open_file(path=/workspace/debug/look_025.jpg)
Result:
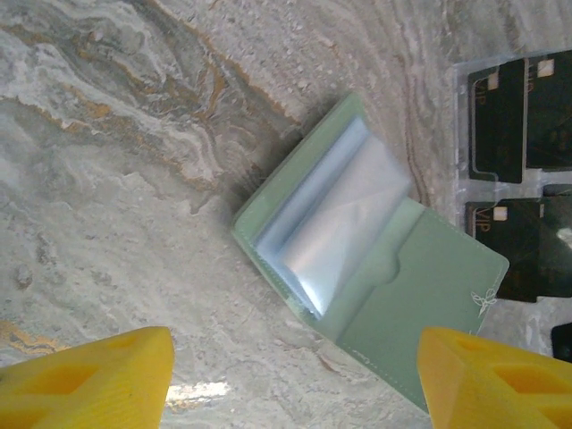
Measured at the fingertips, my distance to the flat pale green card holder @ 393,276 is 114 mm.
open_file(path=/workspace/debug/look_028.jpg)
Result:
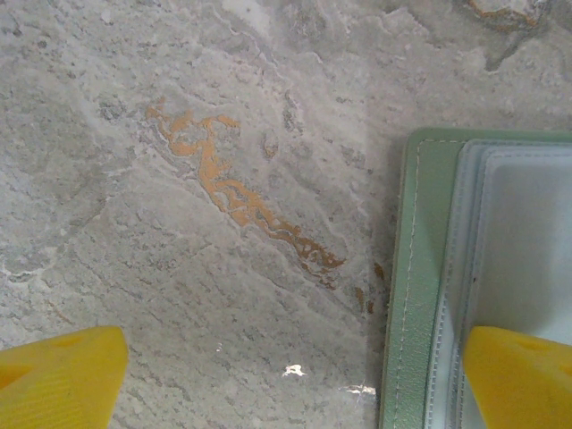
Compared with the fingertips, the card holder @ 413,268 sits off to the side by 31 mm to the right.
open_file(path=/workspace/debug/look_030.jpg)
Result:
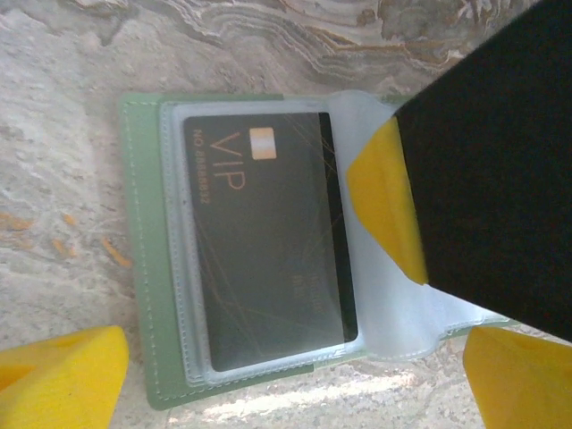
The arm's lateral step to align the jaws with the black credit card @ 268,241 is 9 mm to the left.
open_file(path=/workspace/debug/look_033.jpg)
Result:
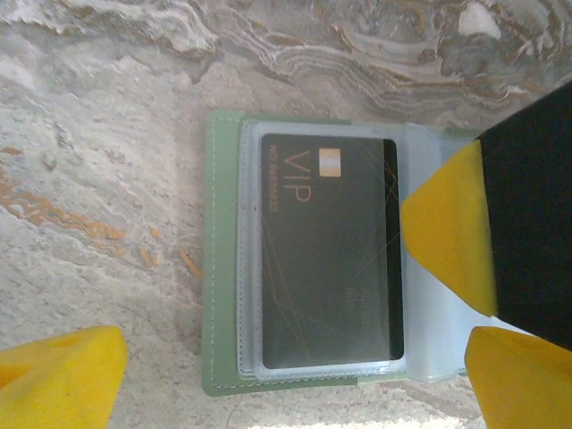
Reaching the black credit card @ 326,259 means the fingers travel 12 mm to the right, 1 mm up and 42 mm forward.
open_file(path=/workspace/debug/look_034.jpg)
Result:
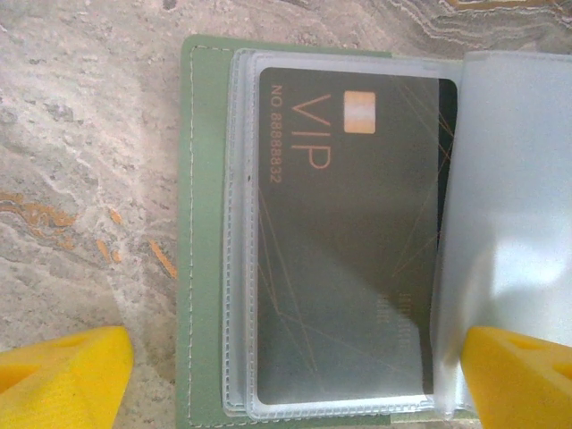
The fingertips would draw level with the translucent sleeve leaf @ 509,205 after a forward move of 16 mm.
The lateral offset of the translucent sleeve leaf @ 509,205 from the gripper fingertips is 56 mm to the right.
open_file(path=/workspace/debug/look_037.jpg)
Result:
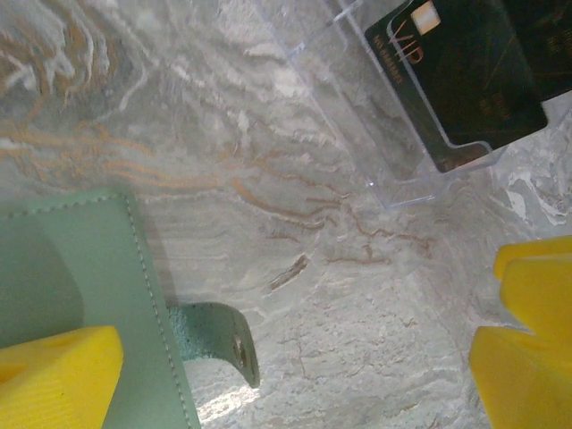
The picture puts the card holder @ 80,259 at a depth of 117 mm.
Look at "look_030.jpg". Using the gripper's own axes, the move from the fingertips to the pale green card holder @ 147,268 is 49 mm to the left, 6 mm up and 27 mm forward.
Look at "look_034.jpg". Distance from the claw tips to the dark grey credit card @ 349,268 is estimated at 26 mm.
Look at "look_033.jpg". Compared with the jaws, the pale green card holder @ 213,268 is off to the left.
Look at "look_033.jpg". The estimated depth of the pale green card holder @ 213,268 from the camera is 129 mm.
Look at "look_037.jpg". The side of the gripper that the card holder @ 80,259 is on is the left.
